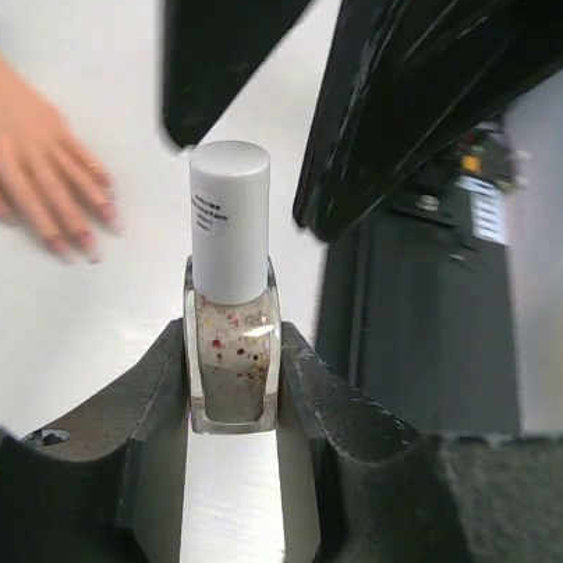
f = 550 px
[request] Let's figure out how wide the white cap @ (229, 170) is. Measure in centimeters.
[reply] 1.5 cm
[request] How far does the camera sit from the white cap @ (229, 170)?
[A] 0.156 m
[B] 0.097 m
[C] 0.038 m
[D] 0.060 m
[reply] B
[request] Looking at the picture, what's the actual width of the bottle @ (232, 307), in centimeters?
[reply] 2.0 cm
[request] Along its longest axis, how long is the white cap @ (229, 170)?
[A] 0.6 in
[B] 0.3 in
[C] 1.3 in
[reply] C
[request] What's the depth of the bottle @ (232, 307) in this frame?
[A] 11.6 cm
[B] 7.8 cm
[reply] A
